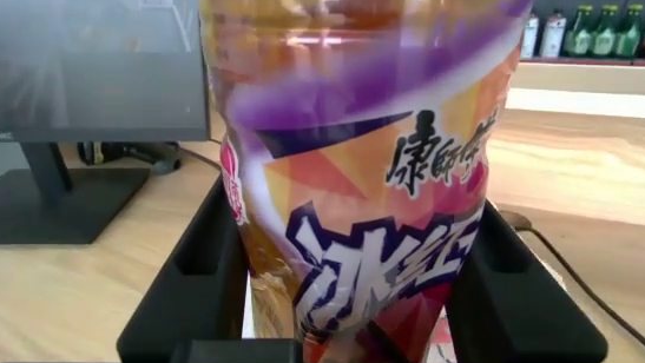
Could you check if point (289,289) is closer to the camera than 4 centimeters? Write 1 for yes and 0 for no. Answer: 0
What distance separates point (592,160) from the camera? Answer: 45.2 centimeters.
What is the depth value of point (8,85)? Answer: 44.0 centimeters.
For this photo, is point (130,184) or point (303,294) closer to the camera? Answer: Point (303,294).
What is the Euclidean distance between point (289,289) and point (8,85)? Answer: 52.9 centimeters.
Checking: how far is point (160,362) from my camera right now? Answer: 6.3 centimeters.
how far away is point (405,231) from the camera in this shot Answer: 7.3 centimeters.
Please give distance of point (592,160) from point (405,231). Answer: 48.1 centimeters.
